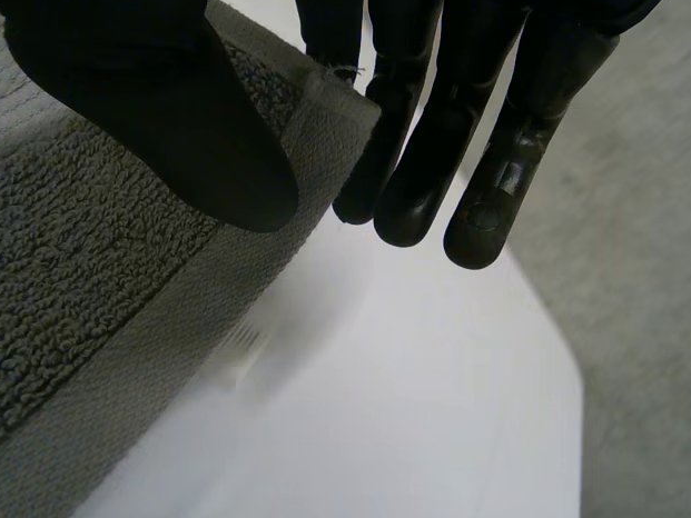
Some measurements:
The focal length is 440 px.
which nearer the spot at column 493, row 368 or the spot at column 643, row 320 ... spot at column 493, row 368
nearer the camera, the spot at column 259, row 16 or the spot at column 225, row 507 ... spot at column 225, row 507
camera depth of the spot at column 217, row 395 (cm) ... 18
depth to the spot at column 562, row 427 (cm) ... 45
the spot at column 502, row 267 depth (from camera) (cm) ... 55
